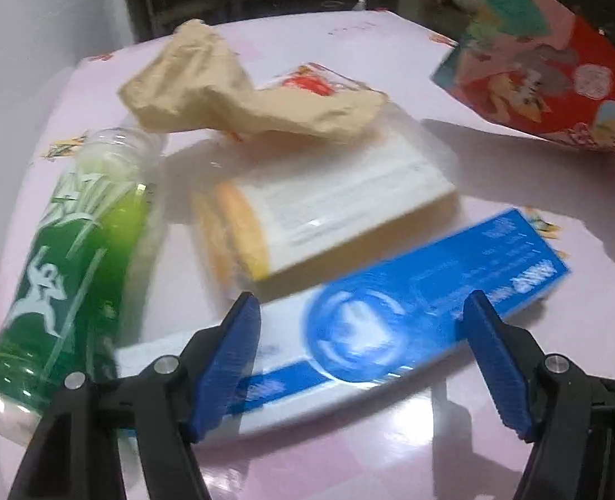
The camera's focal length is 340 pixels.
So how far away from us is the spot at pixel (607, 453) in this picture in m? Leave out the unit.
Answer: 0.045
Compute the norm of the vector from the spot at pixel (594, 335) to the spot at pixel (381, 239). (in m) Leave out the unit.
Answer: 0.134
What's the straight distance from the spot at pixel (256, 217) over to the spot at pixel (561, 347) in m? Leave out the unit.
Answer: 0.171
How distant is the spot at pixel (607, 453) from the spot at pixel (482, 130) in m? Leave out the unit.
Answer: 0.267
i need the depth for the spot at pixel (547, 51)
(in m) Leave out the unit.
Answer: 0.135
